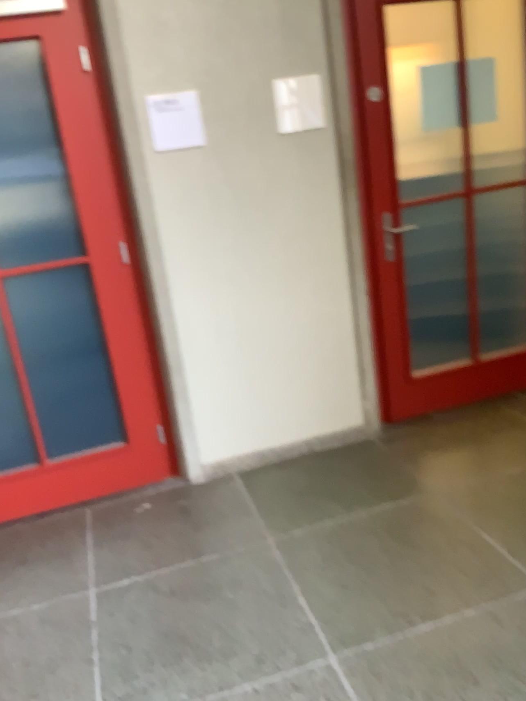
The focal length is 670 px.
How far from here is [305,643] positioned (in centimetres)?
205

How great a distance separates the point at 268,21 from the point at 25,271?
1439 mm

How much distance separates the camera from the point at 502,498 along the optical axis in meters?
2.67

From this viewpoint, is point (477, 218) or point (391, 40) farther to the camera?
point (477, 218)

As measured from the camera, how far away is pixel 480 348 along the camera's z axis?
353cm

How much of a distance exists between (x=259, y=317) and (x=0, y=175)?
123 centimetres

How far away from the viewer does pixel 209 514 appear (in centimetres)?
287

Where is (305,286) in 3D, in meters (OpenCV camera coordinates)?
(0.20, -0.30, 3.09)

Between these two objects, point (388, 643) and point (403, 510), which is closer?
point (388, 643)

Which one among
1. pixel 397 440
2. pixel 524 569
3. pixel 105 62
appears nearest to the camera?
pixel 524 569

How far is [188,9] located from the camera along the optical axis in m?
2.65

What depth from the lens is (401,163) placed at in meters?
3.14

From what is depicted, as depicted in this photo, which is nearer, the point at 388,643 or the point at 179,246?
the point at 388,643

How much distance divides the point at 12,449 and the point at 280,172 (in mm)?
1691

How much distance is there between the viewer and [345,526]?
2637mm

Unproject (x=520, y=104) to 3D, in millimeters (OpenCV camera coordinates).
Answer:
(1252, -1192, 3245)

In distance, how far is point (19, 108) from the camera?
2.64 metres

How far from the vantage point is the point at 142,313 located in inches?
118

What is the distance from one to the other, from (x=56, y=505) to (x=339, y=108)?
7.17ft

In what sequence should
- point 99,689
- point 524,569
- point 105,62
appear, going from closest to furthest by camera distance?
point 99,689
point 524,569
point 105,62

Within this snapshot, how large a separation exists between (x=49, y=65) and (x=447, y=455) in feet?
7.79

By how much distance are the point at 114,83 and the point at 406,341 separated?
181 cm

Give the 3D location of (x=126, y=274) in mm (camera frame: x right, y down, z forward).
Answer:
(-598, -336, 2940)
